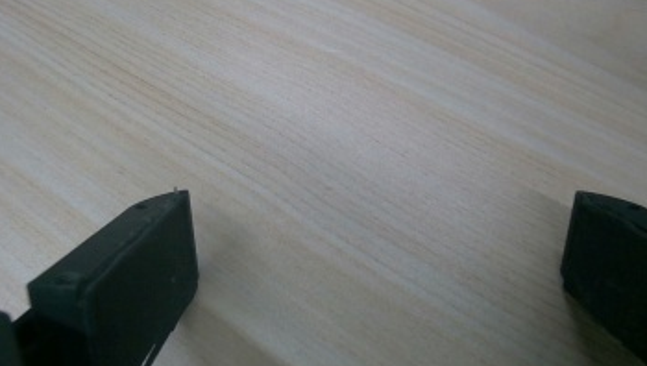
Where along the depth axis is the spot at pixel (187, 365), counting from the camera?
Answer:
9.2 centimetres
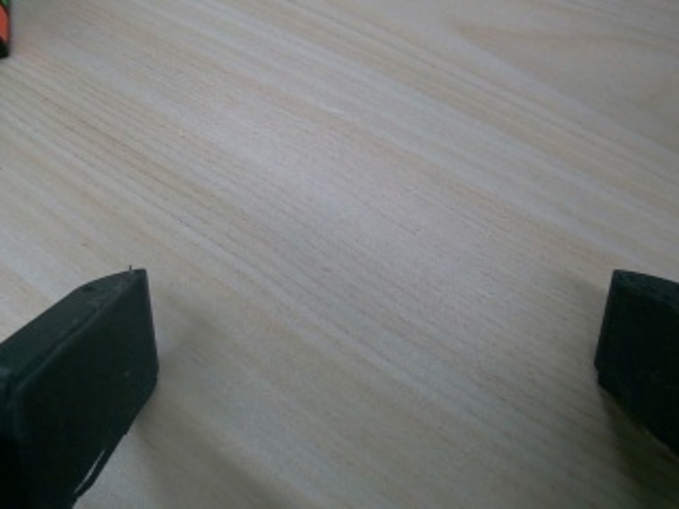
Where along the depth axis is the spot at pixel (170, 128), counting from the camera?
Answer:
12.7 centimetres
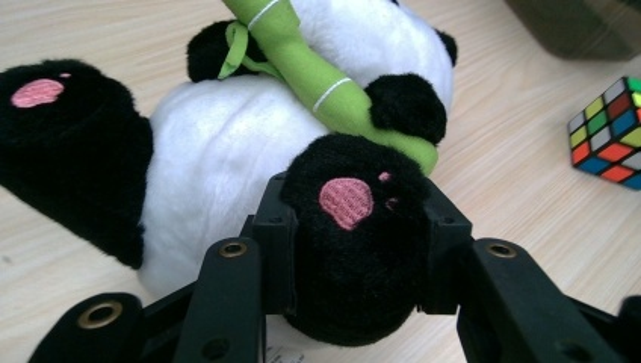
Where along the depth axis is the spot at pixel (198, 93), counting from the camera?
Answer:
10.6 centimetres
